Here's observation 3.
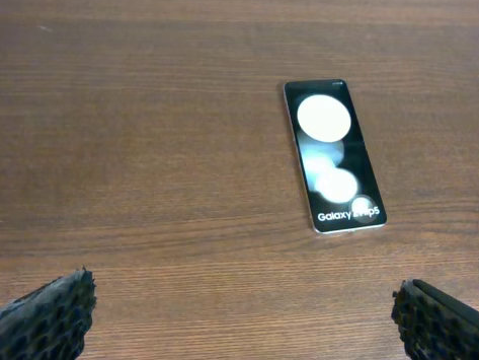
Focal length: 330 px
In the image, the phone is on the right.
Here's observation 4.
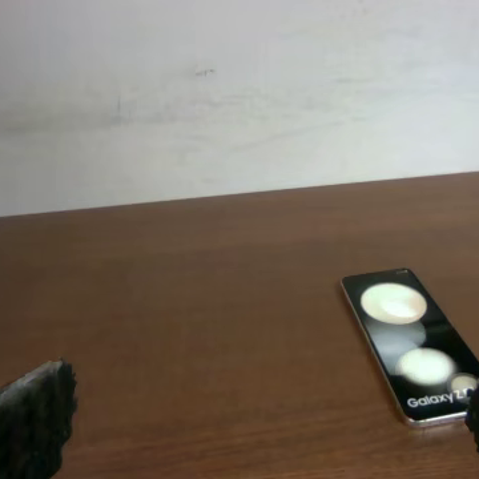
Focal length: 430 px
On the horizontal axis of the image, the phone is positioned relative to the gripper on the right.
